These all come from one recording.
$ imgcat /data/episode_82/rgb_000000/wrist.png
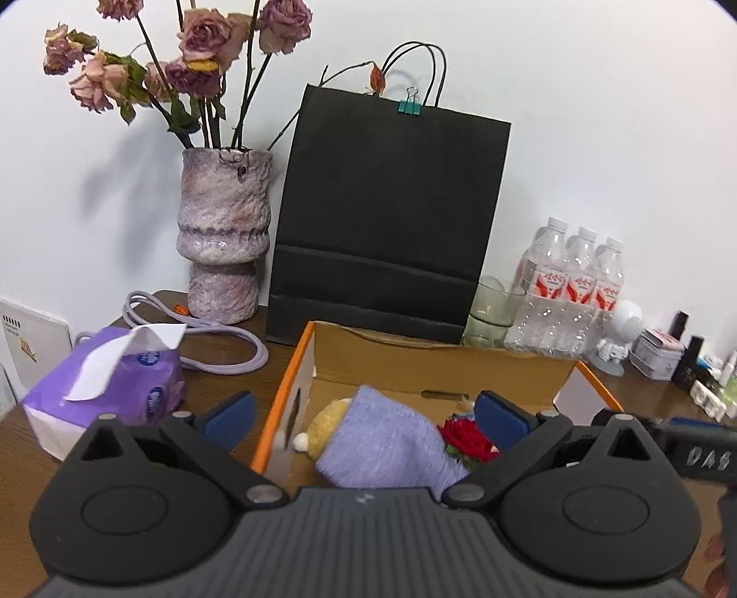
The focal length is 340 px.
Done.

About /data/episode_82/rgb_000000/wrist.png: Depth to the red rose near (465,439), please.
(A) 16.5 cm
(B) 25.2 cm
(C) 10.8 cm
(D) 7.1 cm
(B) 25.2 cm
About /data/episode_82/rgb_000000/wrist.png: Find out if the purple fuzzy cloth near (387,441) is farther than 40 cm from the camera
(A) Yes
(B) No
(B) No
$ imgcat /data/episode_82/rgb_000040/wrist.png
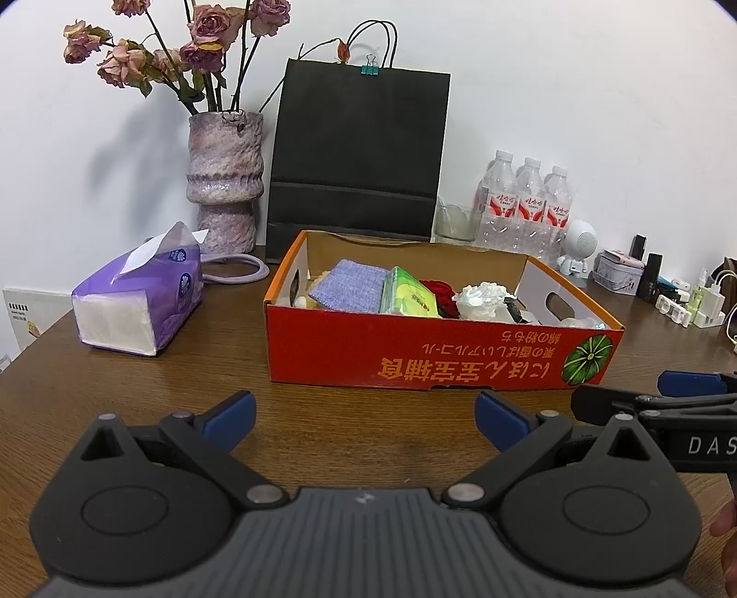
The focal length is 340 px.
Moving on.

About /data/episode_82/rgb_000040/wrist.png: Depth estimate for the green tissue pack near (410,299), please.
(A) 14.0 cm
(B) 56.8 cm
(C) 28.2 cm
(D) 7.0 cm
(C) 28.2 cm
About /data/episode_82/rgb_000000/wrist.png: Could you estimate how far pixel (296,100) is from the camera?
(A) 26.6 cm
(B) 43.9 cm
(B) 43.9 cm
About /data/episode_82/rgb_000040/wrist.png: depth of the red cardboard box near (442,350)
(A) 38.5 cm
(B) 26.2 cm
(B) 26.2 cm
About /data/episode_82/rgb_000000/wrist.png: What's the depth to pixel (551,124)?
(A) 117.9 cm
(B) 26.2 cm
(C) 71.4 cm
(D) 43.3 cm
(D) 43.3 cm
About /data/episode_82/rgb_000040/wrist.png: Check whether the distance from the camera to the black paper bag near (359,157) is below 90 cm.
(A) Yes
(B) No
(A) Yes
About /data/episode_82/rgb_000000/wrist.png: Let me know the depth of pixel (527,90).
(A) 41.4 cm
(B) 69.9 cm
(A) 41.4 cm
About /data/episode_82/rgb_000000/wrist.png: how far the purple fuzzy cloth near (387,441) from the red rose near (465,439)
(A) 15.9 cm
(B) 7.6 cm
(B) 7.6 cm
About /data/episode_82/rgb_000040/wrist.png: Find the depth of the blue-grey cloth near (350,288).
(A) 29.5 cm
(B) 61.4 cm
(A) 29.5 cm
